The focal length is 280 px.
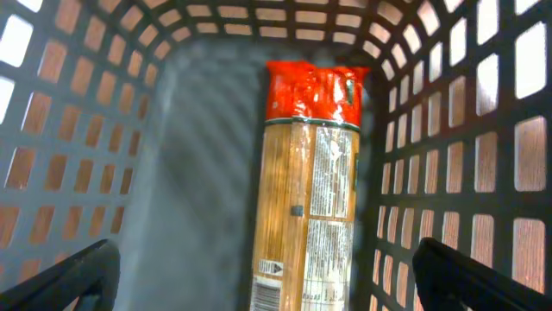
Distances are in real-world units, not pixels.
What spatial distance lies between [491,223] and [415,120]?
9.8 centimetres

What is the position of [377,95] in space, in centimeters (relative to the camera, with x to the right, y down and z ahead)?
(9.3, -5.8, 26.2)

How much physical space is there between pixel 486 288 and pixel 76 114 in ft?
0.811

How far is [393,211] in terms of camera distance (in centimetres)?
20.8

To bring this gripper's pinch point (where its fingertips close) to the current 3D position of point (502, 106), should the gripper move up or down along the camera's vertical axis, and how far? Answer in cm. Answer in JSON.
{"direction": "up", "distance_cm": 5.5}

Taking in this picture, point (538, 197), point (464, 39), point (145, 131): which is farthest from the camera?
point (145, 131)

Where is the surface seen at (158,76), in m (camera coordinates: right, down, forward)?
(-0.121, -0.081, 0.282)

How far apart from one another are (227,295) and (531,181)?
233 mm

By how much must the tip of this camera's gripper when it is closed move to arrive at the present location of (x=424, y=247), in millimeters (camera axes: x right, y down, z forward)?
(49, -4, -4)

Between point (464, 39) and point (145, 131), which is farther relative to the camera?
point (145, 131)

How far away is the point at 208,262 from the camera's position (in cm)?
25.6

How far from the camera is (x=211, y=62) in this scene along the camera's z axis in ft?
0.958

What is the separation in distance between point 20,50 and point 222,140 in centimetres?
15.6

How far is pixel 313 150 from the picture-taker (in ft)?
0.794

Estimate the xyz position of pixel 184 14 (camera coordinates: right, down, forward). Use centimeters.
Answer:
(-8.6, -13.1, 25.6)

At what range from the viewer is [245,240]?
0.255m

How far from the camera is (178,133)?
281mm

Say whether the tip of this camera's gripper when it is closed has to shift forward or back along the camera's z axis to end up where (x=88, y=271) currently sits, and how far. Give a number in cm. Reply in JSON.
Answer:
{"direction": "back", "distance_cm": 2.2}

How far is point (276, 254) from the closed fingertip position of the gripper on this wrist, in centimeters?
14.4

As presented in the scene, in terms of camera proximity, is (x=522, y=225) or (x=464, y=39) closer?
(x=522, y=225)

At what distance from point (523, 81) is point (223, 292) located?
0.828 feet

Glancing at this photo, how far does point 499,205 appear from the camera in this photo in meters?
0.114

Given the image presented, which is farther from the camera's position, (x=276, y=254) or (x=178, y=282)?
(x=178, y=282)

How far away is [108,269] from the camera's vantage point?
0.266 ft

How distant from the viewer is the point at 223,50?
0.290 m

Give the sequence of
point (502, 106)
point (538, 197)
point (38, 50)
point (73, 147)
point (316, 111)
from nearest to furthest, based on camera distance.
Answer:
1. point (538, 197)
2. point (502, 106)
3. point (38, 50)
4. point (73, 147)
5. point (316, 111)

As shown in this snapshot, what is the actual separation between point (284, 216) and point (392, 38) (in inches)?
6.70
